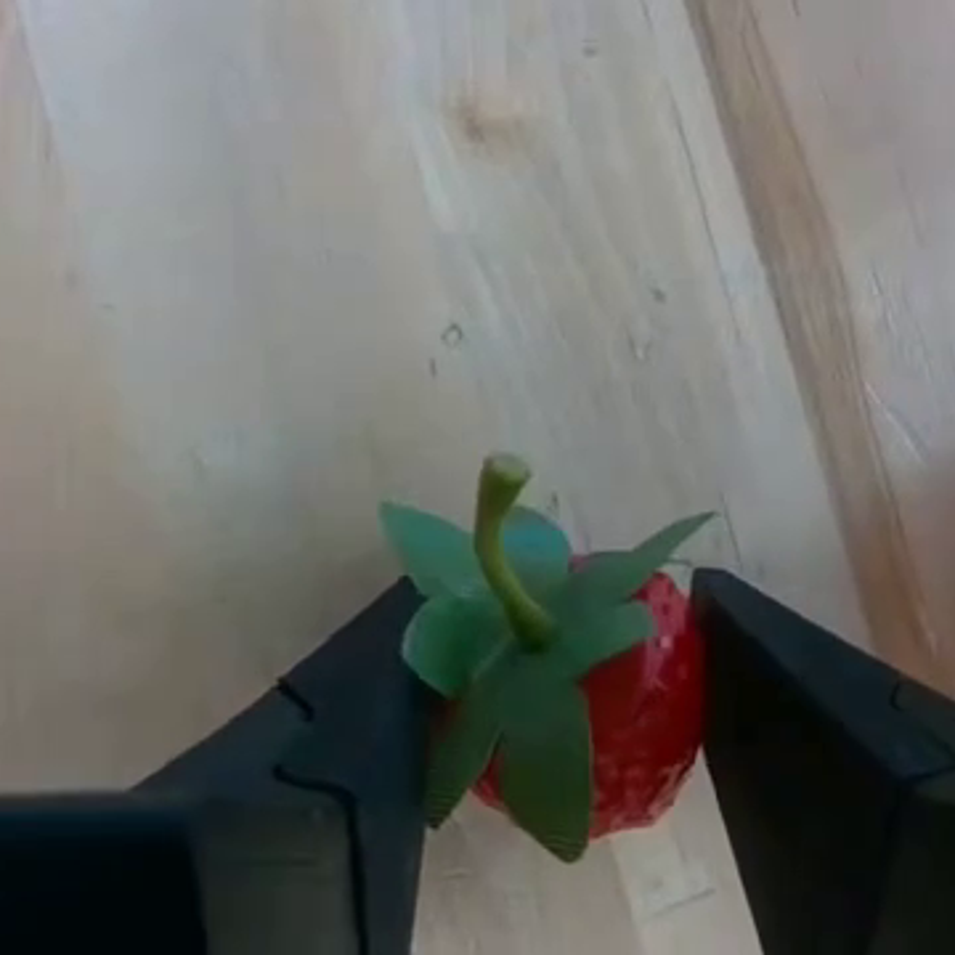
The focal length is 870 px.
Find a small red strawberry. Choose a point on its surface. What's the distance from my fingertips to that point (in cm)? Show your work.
Where the fingertips would meet: pixel (582, 621), depth ≈ 10.9 cm
Small red strawberry: pixel (553, 640), depth ≈ 8.8 cm
Ahead = object depth - fingertip depth = 8.8 - 10.9 = -2.1 cm
Right of the fingertips ≈ -0.5 cm
Down from the fingertips ≈ -0.2 cm
Total distance = sqrt(ahead^2 + right^2 + down^2) = sqrt((-2.1)^2 + (-0.5)^2 + (-0.2)^2) = 2.2 cm
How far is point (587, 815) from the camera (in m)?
0.080
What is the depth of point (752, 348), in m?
0.120
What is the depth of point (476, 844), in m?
0.110
